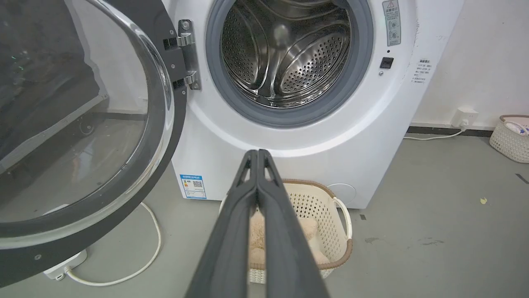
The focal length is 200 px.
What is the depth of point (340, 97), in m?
0.464
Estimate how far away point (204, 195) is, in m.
0.665
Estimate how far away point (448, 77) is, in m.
0.929
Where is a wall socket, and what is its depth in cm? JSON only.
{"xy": [465, 114], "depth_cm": 101.1}
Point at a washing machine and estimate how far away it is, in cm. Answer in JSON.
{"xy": [210, 79], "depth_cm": 46.1}
